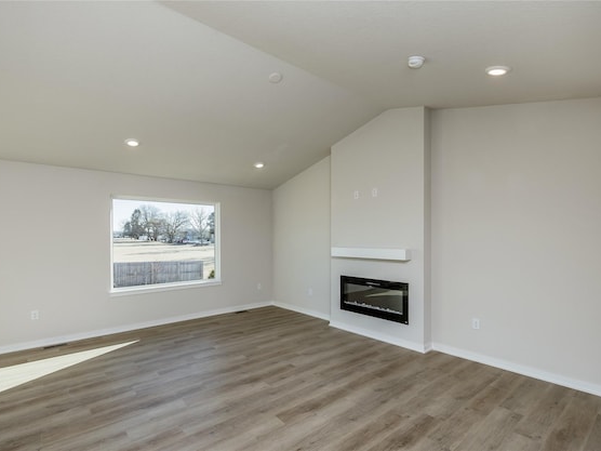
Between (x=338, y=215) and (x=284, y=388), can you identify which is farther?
(x=338, y=215)

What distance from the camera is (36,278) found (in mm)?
4254

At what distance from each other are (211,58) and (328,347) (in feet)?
11.3

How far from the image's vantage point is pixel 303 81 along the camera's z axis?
3489 mm

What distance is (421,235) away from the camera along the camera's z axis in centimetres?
414

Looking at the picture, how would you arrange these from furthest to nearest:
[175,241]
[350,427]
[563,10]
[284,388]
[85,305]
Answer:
[175,241], [85,305], [284,388], [350,427], [563,10]

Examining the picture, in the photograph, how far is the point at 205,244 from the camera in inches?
240

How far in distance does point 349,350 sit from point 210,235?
331cm

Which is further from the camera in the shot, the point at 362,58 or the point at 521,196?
the point at 521,196

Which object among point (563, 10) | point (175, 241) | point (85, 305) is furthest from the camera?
point (175, 241)

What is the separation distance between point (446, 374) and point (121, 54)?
4168 millimetres

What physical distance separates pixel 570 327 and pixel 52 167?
618 cm

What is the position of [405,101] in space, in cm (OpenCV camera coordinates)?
(122, -145, 396)

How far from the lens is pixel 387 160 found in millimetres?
4496

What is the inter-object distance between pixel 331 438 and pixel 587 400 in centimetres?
233

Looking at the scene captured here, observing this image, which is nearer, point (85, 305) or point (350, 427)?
point (350, 427)

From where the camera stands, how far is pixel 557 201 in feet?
11.0

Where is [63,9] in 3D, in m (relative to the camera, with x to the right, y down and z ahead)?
(-1.56, -1.42, 2.20)

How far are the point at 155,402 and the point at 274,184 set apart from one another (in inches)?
172

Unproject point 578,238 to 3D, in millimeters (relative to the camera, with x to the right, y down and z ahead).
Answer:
(2606, 122, 3221)

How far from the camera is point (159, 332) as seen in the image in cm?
486

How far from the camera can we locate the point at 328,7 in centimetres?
215

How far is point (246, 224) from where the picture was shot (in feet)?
21.1
